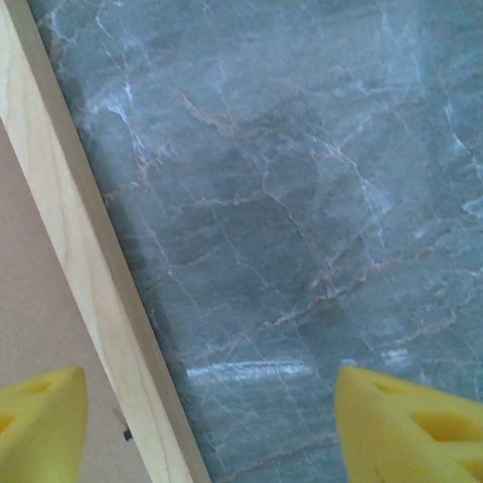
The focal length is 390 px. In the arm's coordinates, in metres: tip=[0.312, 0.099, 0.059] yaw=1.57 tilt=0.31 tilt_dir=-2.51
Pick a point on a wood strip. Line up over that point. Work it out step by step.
Wood strip: at (1, 30)
Spot straight below the gripper: (235, 314)
Error right in the image ≈ -0.065 m
Error up in the image ≈ 0.089 m
Image right, in the arm's axes = (cos(yaw), sin(yaw)) = (cos(1.57), sin(1.57)) = (0.001, 1.000)
Image up, in the arm's axes = (-sin(yaw), cos(yaw)) = (-1.000, 0.001)
Move = error right × image right + error up × image up = -0.065 × (0.001, 1.000) + 0.089 × (-1.000, 0.001) = (-0.089, -0.065) m
Target = tip + move = (0.312, 0.099) + (-0.089, -0.065) = (0.223, 0.034) m
Distance to move = √((-0.089)² + (-0.065)²) = 0.110 m
Lined up before moving (within 0.02 m)? 0.110 ≥ 0.02, so no
